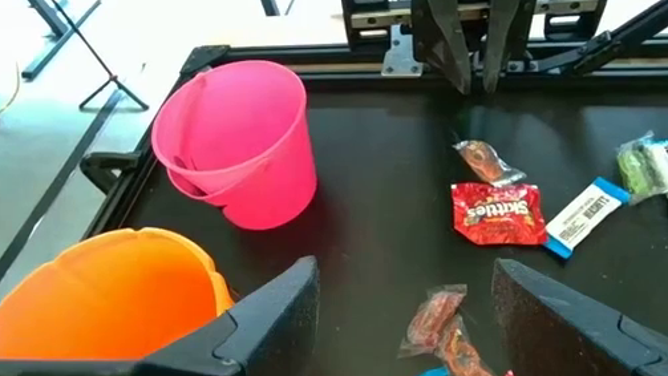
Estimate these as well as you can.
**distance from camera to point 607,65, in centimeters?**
47.7 cm

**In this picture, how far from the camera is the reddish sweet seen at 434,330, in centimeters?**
33.8 cm

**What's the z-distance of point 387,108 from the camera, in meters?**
0.522 m

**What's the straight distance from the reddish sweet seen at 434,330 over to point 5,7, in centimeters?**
366.7 cm

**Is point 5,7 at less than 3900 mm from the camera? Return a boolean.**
true

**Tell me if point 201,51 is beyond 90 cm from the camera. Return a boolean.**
false

